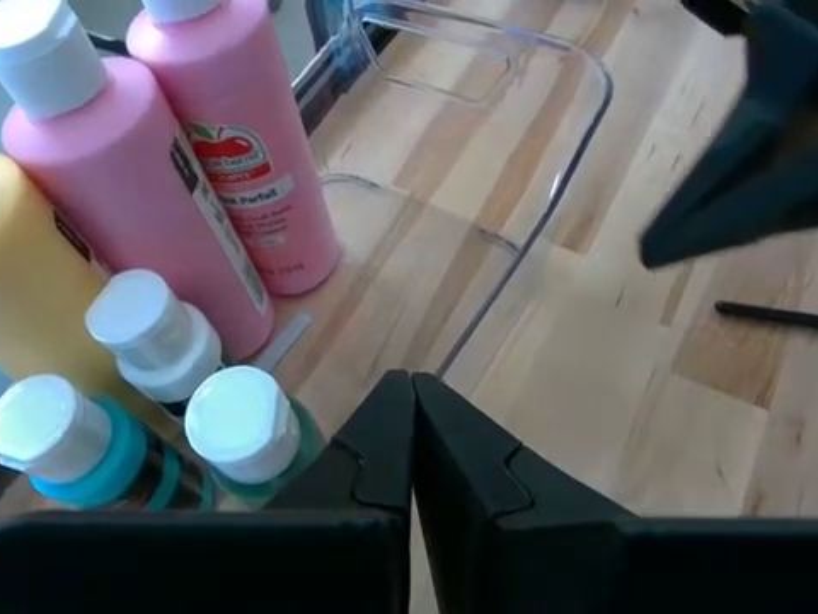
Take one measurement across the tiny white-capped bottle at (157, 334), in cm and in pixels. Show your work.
Physical span: about 3.2 cm
Opposite edges: (123, 374), (185, 303)
Span in the image = sqrt((185 - 123)^2 + (374 - 303)^2) = 94 px
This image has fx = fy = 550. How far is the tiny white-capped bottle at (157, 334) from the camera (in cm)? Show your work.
Distance = focal length * physical span / span in the image = 550 * 3.2 / 94 = 18.7 cm
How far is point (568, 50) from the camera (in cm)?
36.7
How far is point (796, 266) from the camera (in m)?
0.26
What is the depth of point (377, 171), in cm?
33.5
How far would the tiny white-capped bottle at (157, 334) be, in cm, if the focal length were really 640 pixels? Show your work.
Distance = focal length * physical span / span in the image = 640 * 3.2 / 94 = 21.8 cm
